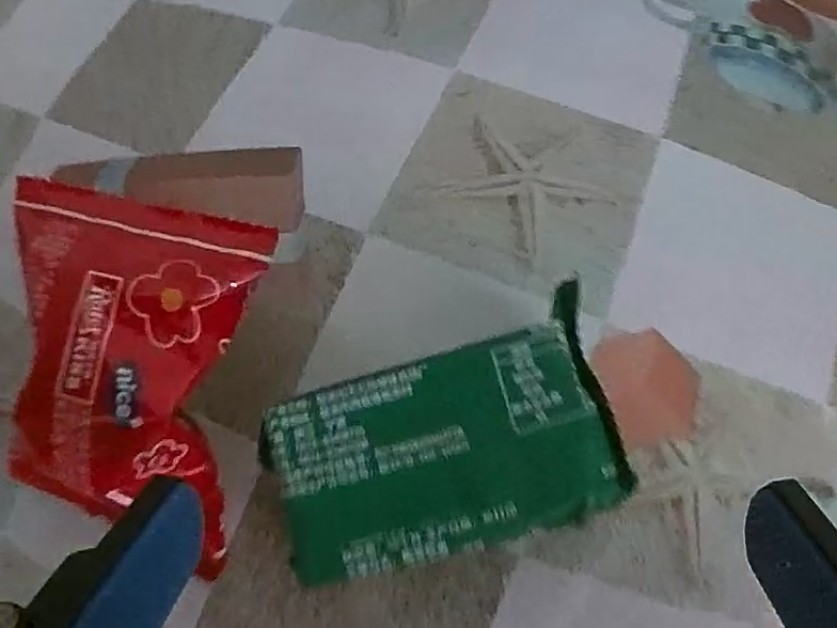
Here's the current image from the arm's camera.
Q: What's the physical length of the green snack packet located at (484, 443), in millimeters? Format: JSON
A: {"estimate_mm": 70}
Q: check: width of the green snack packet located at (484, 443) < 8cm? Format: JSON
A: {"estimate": true}
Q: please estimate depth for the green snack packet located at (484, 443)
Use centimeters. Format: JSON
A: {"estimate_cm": 13.2}
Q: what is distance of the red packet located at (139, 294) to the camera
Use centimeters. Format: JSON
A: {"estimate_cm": 12.5}
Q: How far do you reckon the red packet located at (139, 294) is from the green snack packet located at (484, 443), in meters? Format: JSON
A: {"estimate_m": 0.078}
